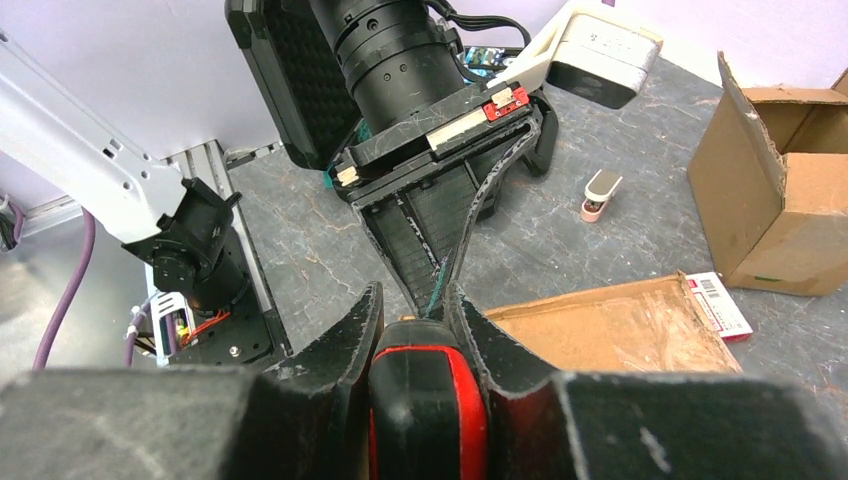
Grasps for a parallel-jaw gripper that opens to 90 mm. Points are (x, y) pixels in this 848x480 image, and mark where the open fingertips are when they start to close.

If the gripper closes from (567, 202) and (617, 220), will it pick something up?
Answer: Yes

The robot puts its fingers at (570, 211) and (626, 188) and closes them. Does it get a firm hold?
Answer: Yes

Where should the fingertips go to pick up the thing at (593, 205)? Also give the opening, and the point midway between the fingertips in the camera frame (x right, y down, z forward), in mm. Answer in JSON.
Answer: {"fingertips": [[578, 192], [618, 208]], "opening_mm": 49, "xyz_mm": [211, -49, 516]}

